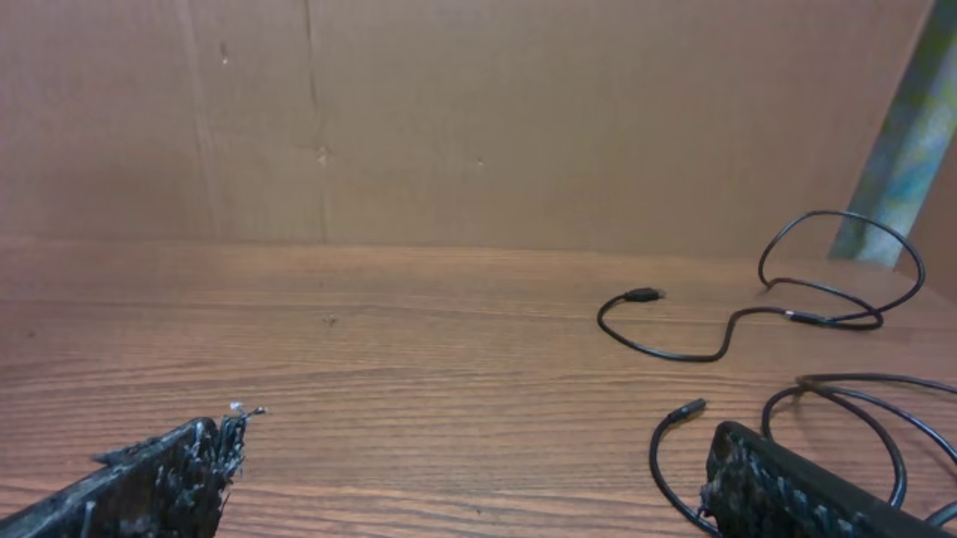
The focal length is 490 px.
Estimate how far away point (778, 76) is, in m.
0.542
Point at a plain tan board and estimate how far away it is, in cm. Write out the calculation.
Pixel: (630, 126)
Endpoints: (325, 127), (877, 127)
Size in the image = 877 - 325 = 552 px
True size ≈ 64.9 cm
Distance = focal length × true size / size in the image = 490 × 64.9 / 552 = 57.6 cm
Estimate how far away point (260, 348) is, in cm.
42.4
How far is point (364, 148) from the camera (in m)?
0.584
